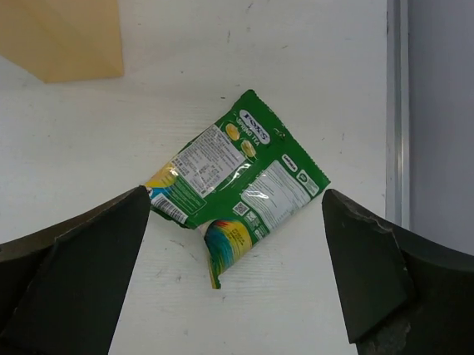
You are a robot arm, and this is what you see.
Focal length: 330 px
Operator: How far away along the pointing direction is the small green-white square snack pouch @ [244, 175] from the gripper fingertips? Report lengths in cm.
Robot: 11.2cm
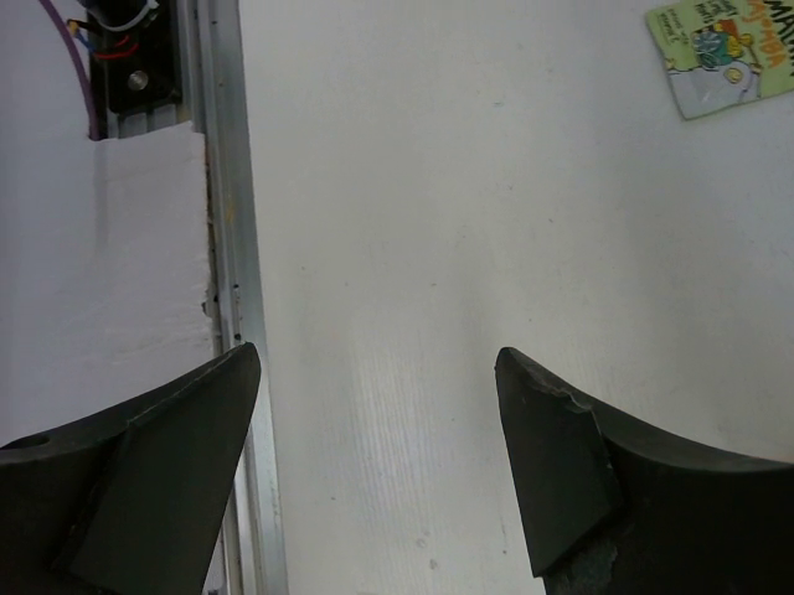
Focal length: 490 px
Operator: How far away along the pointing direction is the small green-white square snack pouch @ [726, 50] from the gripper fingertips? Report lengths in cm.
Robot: 26.2cm
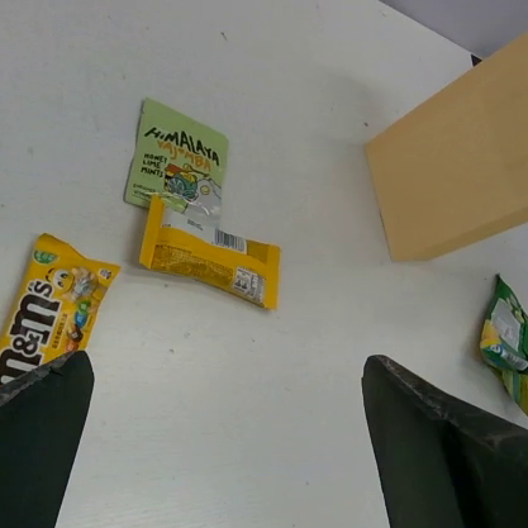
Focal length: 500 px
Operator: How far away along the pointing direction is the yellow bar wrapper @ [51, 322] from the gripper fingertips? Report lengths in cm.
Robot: 13.1cm
